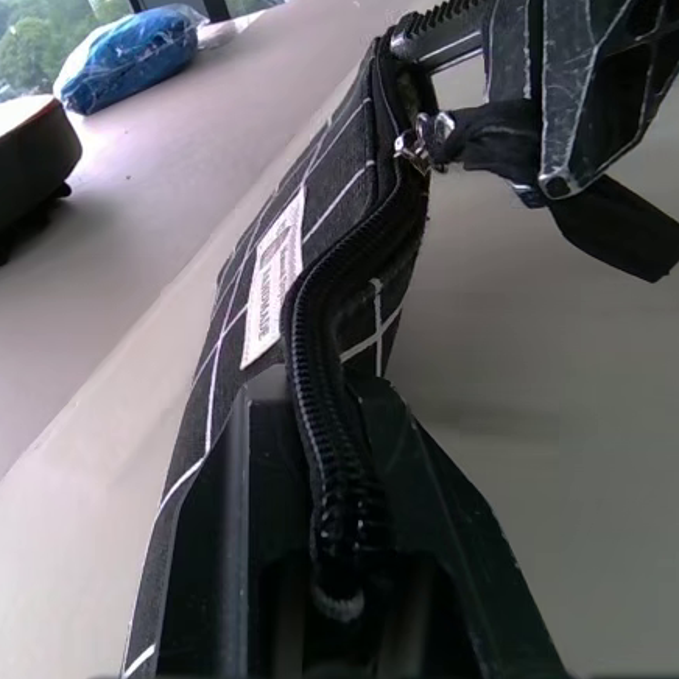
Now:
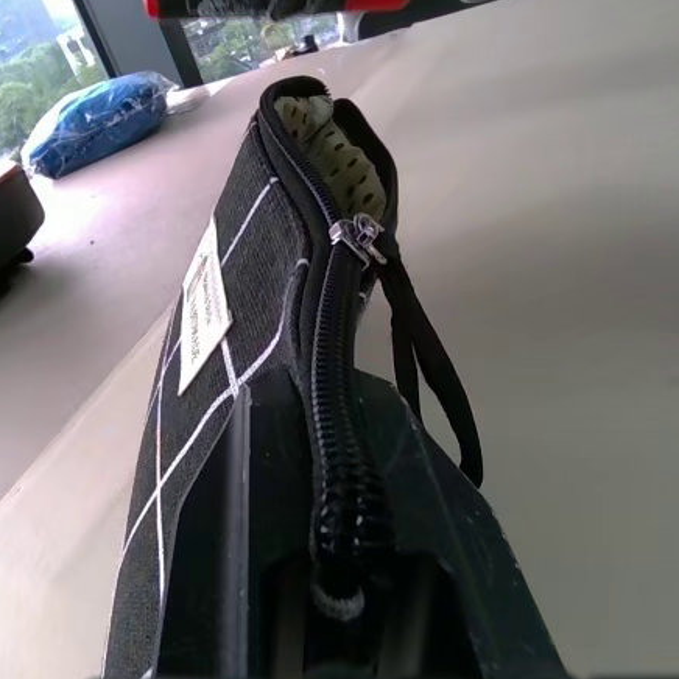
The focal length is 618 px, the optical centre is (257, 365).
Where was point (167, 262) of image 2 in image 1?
[205, 196]
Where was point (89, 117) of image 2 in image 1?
[120, 52]
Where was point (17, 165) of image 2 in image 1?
[55, 99]
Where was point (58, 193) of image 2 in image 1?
[90, 129]
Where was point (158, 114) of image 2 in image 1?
[189, 49]
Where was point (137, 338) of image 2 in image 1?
[180, 267]
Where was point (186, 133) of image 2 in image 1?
[217, 68]
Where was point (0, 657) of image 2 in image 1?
[70, 546]
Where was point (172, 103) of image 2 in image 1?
[202, 38]
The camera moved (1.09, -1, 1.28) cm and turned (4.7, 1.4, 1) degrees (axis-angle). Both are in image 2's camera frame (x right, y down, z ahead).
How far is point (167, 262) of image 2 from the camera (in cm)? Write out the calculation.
Same point in image 1: (205, 196)
Lens distortion: small
Corrected for the turn = (205, 196) rotated by (-4.7, -1.4, -1) degrees = (188, 250)
Disparity in x = 188 - 167 = 21 px
Pixels from centre = 188 - 257 = -69 px
Depth = (focal length · move right - pixels from centre · move ahead) / disparity = (618 · 1.09 - (-69) · 1.28) / 21 = (673.62 - (-88.32)) / 21 = 761.94 / 21 = 36.3 cm
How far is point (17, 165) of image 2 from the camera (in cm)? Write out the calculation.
Same point in image 1: (55, 99)
Lens distortion: small
Corrected for the turn = (55, 99) rotated by (-4.7, -1.4, -1) degrees = (41, 159)
Disparity in x = 41 - 17 = 24 px
Pixels from centre = 41 - 257 = -216 px
Depth = (focal length · move right - pixels from centre · move ahead) / disparity = (618 · 1.09 - (-216) · 1.28) / 24 = (673.62 - (-276.48)) / 24 = 950.1 / 24 = 39.6 cm
